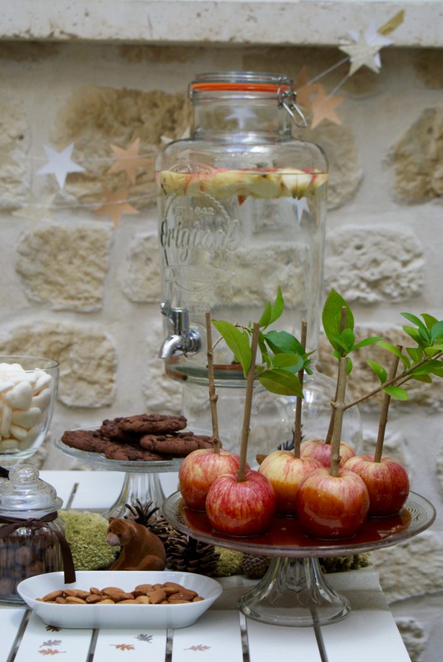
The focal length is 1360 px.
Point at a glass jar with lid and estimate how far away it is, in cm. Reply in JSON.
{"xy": [238, 217], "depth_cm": 176.8}
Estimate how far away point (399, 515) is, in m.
1.426
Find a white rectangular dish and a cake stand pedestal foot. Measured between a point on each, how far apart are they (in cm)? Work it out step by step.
White rectangular dish: pixel (116, 610), depth ~ 136.8 cm
Cake stand pedestal foot: pixel (295, 596), depth ~ 142.1 cm
Difference in the image plane ~ 18.2 cm
Depth difference = 142.1 - 136.8 = 5.3 cm
Straight-line distance = sqrt(difference in the image plane**2 + depth difference**2) = sqrt(18.2**2 + 5.3**2) = 19.0 cm
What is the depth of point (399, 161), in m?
2.199
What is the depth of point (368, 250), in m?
2.207
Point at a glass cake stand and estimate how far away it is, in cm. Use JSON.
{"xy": [301, 559], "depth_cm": 142.9}
